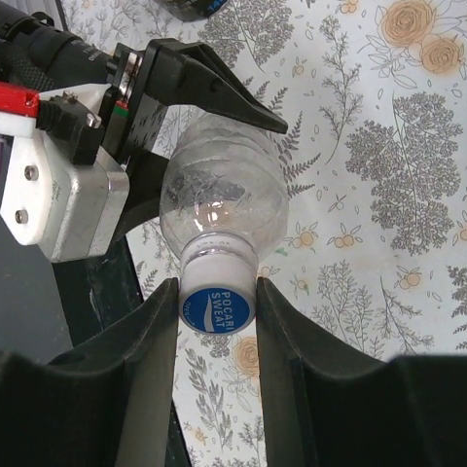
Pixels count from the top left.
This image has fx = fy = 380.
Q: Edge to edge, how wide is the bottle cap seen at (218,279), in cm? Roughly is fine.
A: About 3 centimetres
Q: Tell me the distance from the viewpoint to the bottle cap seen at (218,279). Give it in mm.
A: About 131 millimetres
